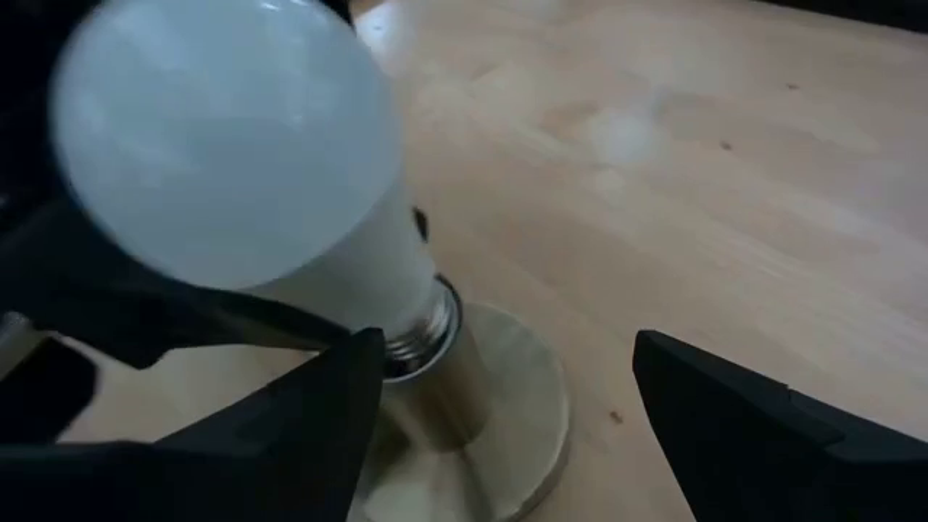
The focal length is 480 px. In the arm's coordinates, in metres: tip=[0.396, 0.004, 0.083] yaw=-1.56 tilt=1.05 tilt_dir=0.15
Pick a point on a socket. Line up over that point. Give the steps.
Socket: at (464, 399)
Where the gripper would land: (547, 448)
Offset right in the picture ≈ -0.024 m
Offset up in the picture ≈ 0.008 m
Picture right, in the arm's axes = (cos(yaw), sin(yaw)) = (cos(-1.56), sin(-1.56)) = (0.011, -1.000)
Picture up, in the arm's axes = (-sin(yaw), cos(yaw)) = (1.000, 0.011)
Move = offset right * picture right + offset up * picture up = -0.024 * (0.011, -1.000) + 0.008 * (1.000, 0.011) = (0.008, 0.024) m
Goal = tip + move = (0.396, 0.004) + (0.008, 0.024) = (0.404, 0.028) m
Distance to move = sqrt(0.008^2 + 0.024^2) = 0.025 m
Lined up already (within 0.02 m)? 0.025 >= 0.02, so no
